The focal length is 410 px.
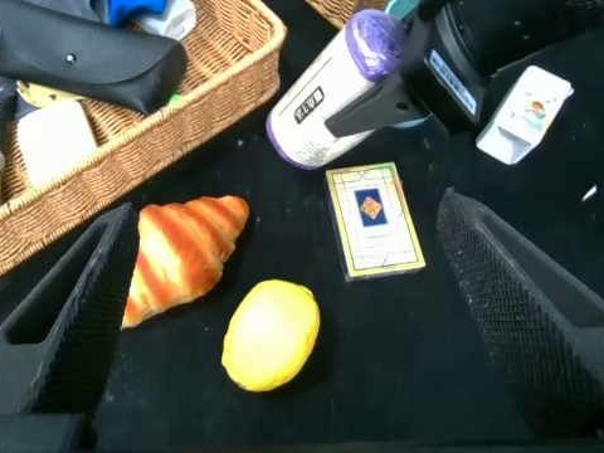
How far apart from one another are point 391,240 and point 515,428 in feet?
0.518

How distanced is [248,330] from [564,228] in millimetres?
293

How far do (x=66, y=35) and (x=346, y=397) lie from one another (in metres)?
0.384

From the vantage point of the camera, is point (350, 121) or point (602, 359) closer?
point (602, 359)

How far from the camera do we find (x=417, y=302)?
0.339 m

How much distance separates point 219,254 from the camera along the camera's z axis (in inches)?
12.27

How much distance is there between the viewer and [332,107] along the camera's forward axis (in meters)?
0.276

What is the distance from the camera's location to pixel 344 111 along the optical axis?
10.51 inches

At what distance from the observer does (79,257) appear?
0.295 feet

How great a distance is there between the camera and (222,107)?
362 millimetres

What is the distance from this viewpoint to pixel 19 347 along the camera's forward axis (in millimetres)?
68

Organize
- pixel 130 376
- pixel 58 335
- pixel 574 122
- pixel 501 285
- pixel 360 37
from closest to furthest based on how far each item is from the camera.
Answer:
pixel 58 335 < pixel 501 285 < pixel 360 37 < pixel 130 376 < pixel 574 122

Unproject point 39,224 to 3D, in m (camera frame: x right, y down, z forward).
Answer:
(-0.209, -0.002, 0.301)

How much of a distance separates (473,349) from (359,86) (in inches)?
8.54

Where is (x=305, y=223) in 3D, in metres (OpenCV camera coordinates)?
(0.002, -0.003, 0.358)

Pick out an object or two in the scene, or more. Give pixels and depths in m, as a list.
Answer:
- roll (345, 82): 0.259 m
- lemon (269, 334): 0.265 m

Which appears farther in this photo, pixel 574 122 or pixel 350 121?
pixel 574 122

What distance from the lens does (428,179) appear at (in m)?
0.387
